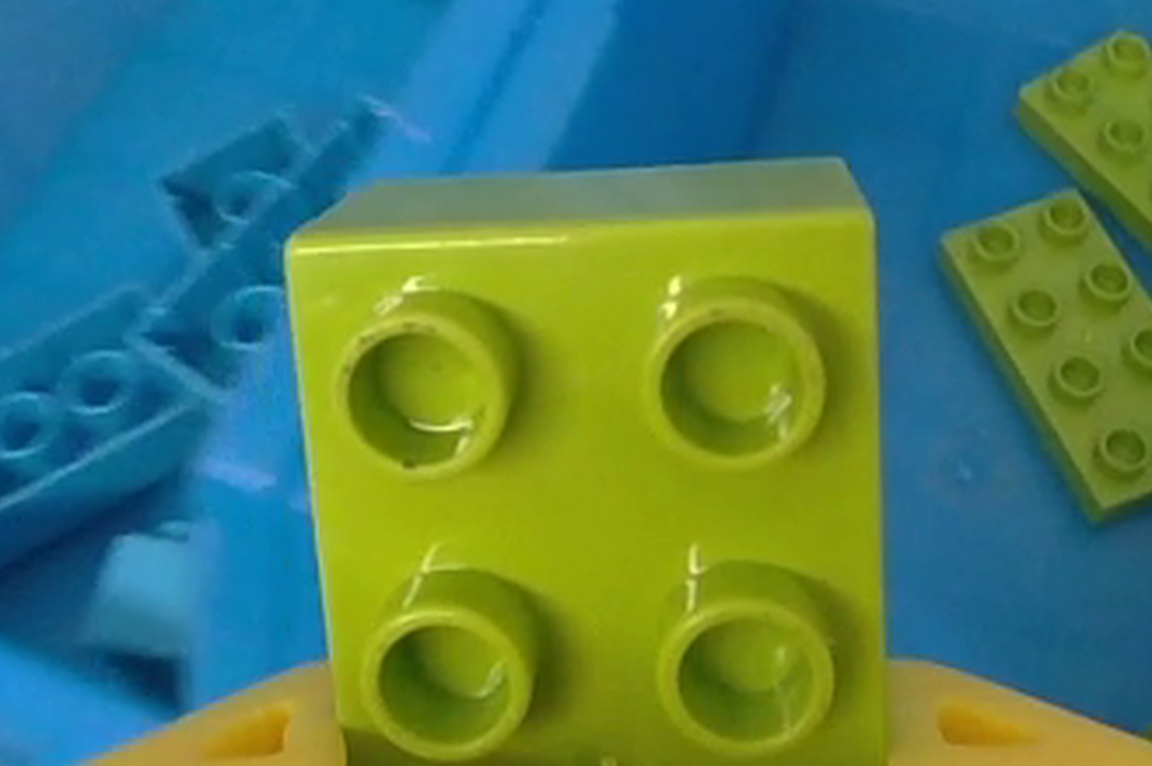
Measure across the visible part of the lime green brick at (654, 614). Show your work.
True span ≈ 3.0 cm
Opposite edges: (325, 623), (885, 608)
Span in the image = √((885 - 325)² + (623 - 608)²) = 560 px
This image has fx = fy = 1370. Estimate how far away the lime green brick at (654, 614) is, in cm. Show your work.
Depth = focal length × true span / span in the image = 1370 × 3.0 / 560 = 7.3 cm
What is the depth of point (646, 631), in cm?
7.3
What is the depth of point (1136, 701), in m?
0.237
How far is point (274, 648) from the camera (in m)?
0.159
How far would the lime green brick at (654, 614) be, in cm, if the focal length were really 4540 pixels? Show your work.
Depth = focal length × true span / span in the image = 4540 × 3.0 / 560 = 24.3 cm
